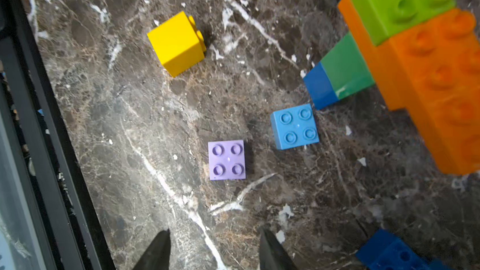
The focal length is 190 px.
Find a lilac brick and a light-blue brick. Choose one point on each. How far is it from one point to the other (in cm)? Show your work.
Lilac brick: at (227, 160), depth ≈ 17.0 cm
Light-blue brick: at (294, 126), depth ≈ 16.6 cm
Offset across the image ≈ 6.4 cm
Depth offset = 17.0 − 16.6 = 0.4 cm
Total distance = √(offset across the image² + depth offset²) = √(6.4² + 0.4²) = 6.4 cm
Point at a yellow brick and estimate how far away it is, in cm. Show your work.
Pixel: (177, 43)
Opposite edges: (158, 57), (199, 31)
Span in the image = √((199 − 158)² + (57 − 31)²) = 49 px
Real span ≈ 4.3 cm
Depth = focal length × real span ÷ span in the image = 190 × 4.3 ÷ 49 = 16.7 cm
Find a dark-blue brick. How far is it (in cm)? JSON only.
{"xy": [397, 266], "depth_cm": 14.8}
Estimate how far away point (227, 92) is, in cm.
19.5
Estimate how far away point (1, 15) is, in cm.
22.1
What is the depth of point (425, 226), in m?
0.166
